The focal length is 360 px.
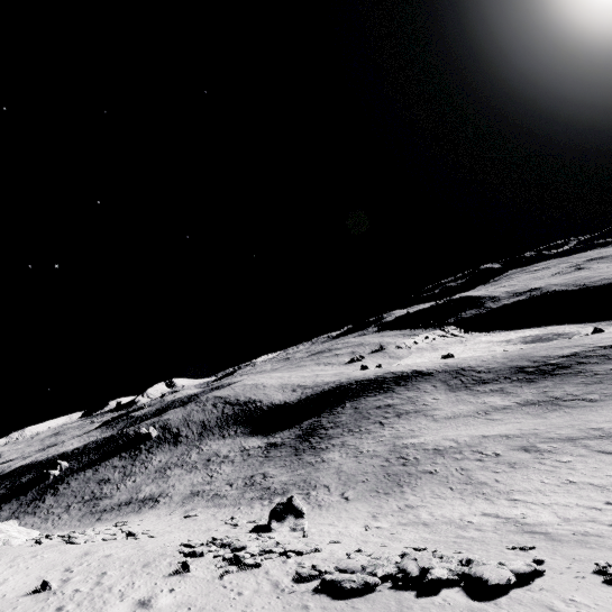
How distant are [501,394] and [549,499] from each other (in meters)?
36.4

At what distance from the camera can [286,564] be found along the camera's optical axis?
18.8m

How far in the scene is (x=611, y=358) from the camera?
185ft

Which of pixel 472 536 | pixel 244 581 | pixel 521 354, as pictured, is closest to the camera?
pixel 244 581

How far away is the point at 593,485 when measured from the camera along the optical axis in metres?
24.3

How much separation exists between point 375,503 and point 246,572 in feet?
53.6

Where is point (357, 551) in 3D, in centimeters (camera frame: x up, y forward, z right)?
(-1299, 1959, 265)

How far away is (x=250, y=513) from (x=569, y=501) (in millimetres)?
27237

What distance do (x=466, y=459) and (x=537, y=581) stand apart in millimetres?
21817

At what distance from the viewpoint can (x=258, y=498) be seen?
142 ft

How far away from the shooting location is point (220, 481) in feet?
195

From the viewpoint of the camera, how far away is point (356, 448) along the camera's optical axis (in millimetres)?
49111

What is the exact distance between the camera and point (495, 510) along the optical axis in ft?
80.6

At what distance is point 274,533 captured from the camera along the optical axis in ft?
91.3

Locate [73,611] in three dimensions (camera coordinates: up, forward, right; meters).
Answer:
(-13.07, 15.40, -9.94)

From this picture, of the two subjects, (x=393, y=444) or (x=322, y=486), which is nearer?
(x=322, y=486)

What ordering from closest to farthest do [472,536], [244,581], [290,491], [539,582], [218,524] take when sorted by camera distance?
[539,582], [244,581], [472,536], [218,524], [290,491]

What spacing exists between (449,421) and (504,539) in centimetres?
3226

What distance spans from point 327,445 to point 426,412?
16.0 metres

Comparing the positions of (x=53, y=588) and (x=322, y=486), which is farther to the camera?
(x=322, y=486)

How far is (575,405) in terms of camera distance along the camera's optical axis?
44793 mm

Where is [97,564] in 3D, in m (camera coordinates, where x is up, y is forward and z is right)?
(-15.23, 21.16, -12.31)
